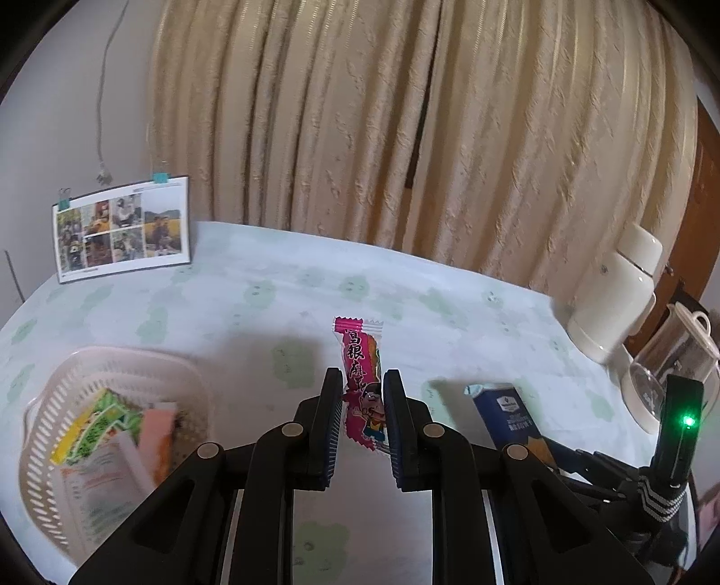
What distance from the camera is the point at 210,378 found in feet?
0.77

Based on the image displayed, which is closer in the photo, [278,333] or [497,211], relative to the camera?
[278,333]

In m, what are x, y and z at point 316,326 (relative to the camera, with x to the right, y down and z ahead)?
(-0.052, 0.024, 0.323)

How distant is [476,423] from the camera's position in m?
0.24

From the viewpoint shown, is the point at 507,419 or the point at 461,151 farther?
the point at 461,151

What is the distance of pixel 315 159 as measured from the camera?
0.75 meters

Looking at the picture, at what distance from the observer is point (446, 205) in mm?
734

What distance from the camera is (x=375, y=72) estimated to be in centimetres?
58.2

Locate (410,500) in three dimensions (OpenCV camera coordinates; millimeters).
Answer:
(39, 151, 174)

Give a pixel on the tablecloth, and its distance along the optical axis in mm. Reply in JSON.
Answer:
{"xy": [279, 306], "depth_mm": 338}

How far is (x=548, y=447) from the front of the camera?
0.17 meters

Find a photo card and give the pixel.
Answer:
[121, 227]

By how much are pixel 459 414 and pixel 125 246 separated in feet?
1.71

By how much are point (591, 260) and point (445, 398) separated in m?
1.04

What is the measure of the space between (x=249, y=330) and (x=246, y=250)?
0.19 meters

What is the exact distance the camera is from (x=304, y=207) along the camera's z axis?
82.1 centimetres

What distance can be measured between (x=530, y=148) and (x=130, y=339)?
1.00m

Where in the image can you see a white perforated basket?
[59, 391]

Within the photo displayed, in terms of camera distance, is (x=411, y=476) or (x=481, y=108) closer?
(x=411, y=476)

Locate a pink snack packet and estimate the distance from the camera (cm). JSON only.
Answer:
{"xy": [362, 386], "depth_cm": 11.9}

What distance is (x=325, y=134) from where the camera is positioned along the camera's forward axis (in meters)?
0.73
